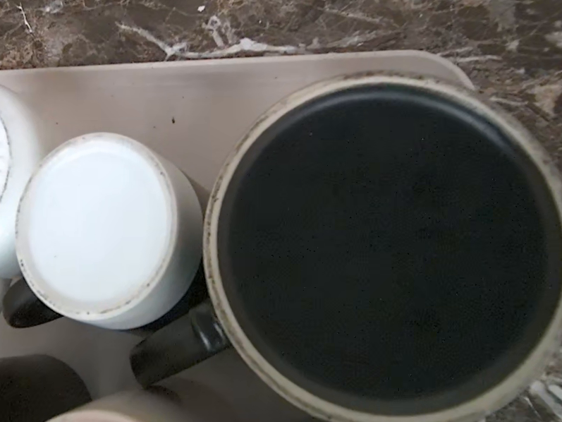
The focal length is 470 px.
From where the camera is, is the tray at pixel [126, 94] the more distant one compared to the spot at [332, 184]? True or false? true
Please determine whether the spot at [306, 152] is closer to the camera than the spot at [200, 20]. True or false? true
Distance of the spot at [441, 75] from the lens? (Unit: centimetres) approximately 27.4 centimetres
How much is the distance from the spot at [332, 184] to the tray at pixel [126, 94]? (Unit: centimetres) approximately 17.8 centimetres
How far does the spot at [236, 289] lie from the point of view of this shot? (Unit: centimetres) approximately 15.2 centimetres
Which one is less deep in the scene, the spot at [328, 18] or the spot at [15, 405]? the spot at [15, 405]
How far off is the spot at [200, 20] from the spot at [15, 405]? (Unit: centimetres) approximately 23.2 centimetres
